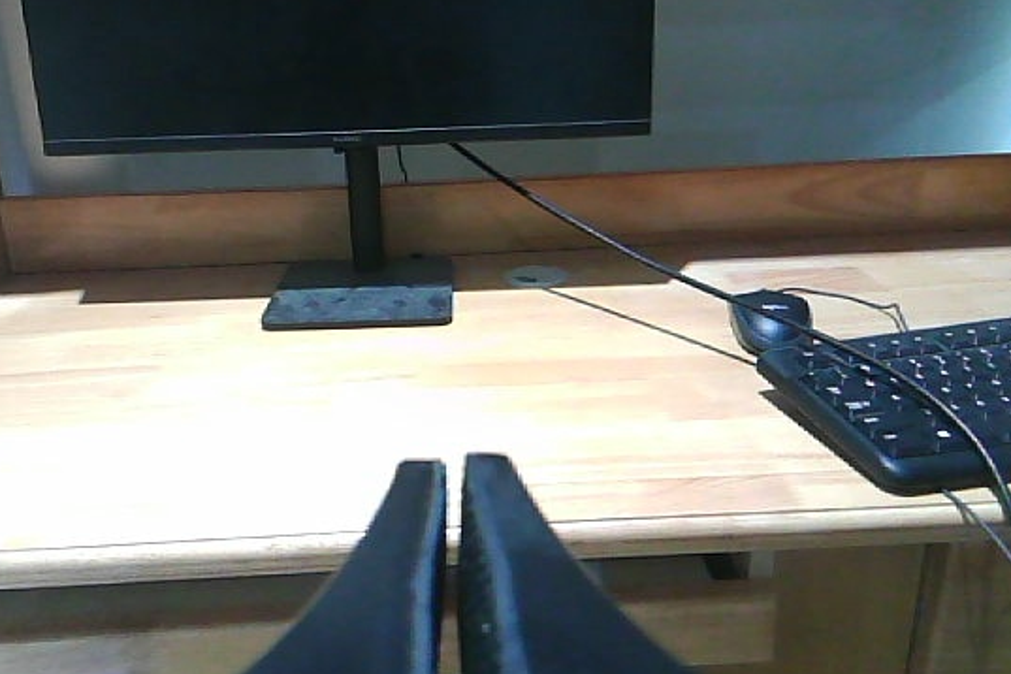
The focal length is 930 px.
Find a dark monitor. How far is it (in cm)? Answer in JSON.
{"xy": [328, 4], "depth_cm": 79.0}
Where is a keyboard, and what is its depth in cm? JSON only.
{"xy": [998, 375], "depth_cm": 63.4}
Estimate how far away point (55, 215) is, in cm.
98.3
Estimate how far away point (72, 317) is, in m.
0.866
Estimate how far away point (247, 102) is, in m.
0.812
